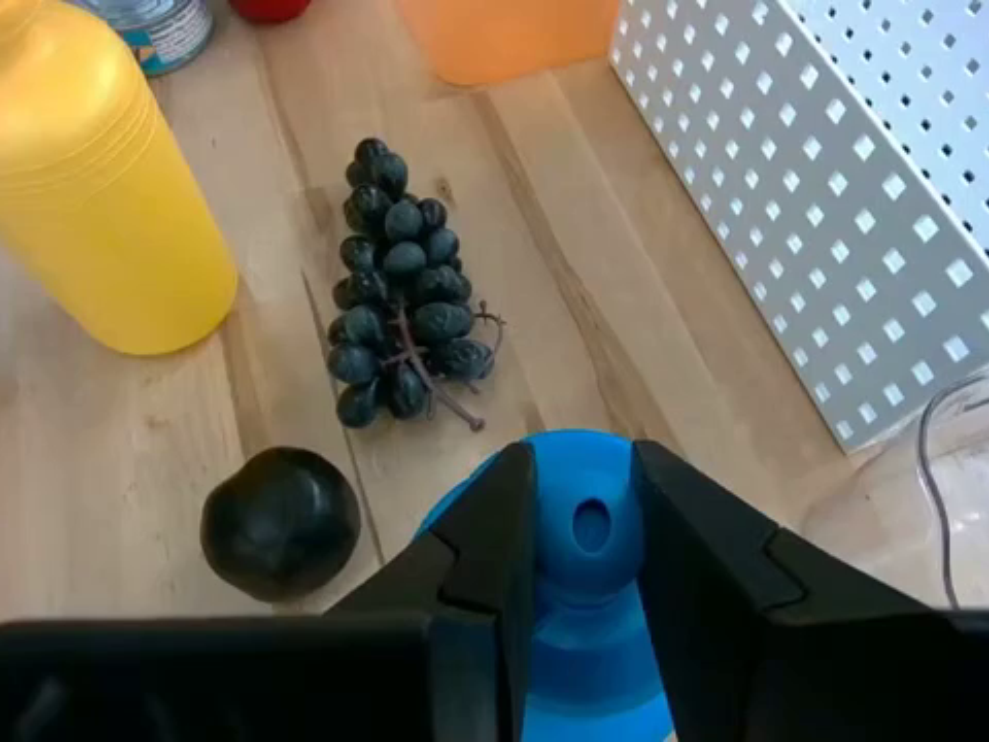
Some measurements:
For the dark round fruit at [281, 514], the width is 54 mm.
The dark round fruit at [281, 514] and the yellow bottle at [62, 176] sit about 129 mm from each other.
